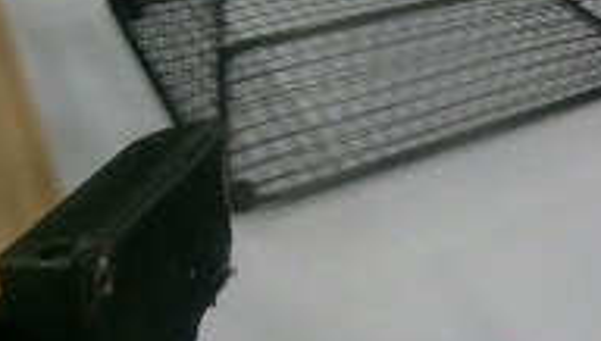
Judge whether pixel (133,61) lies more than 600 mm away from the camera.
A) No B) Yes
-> A
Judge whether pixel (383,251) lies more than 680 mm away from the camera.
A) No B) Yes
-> A
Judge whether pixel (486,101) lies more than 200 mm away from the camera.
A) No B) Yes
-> B
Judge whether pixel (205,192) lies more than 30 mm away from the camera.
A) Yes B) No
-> A
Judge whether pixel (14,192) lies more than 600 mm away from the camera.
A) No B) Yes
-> A
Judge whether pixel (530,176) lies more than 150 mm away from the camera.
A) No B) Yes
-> B
